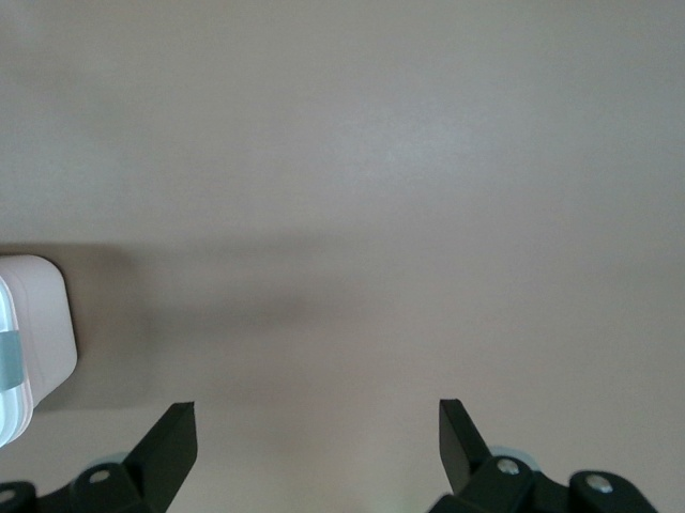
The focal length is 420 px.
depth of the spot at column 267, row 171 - 57.6cm
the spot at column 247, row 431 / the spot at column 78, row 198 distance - 42.5cm
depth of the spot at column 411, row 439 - 64.4cm
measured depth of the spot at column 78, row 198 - 58.2cm
